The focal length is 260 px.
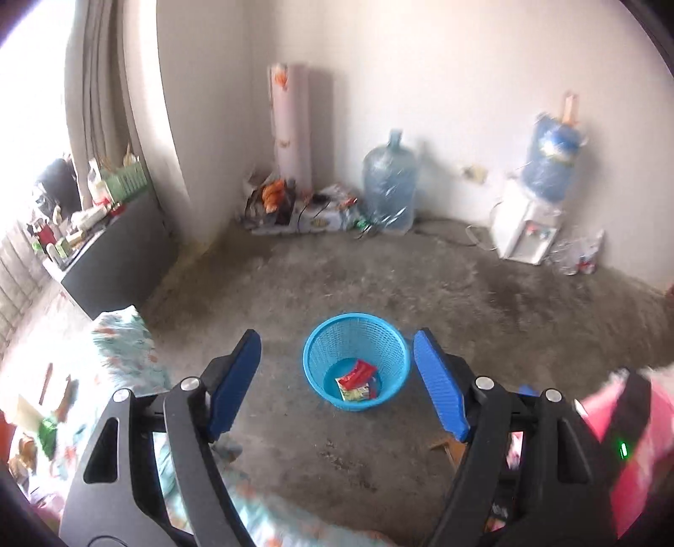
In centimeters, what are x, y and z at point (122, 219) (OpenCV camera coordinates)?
(-88.9, -19.8, 77.2)

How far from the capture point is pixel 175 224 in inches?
44.52

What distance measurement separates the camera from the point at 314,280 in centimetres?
103.8

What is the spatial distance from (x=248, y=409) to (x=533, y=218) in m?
1.381

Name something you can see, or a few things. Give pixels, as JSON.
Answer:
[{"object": "round blue plastic mesh basket", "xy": [316, 357]}]

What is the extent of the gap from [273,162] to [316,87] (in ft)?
1.577

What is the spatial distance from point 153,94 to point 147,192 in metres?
0.443

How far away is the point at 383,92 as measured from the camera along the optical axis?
101.4 centimetres

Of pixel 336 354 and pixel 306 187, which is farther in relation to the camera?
pixel 306 187

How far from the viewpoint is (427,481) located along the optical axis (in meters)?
0.506

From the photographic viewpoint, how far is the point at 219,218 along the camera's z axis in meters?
1.278

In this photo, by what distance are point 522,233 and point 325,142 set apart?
3.705ft

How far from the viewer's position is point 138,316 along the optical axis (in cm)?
50.5

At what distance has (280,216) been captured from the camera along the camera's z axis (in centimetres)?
115.5

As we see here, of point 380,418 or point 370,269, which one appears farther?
point 370,269

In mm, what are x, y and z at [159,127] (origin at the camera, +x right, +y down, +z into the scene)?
(-744, -581, 763)

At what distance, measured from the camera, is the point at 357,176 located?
1.373m

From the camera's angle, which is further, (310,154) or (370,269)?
(310,154)
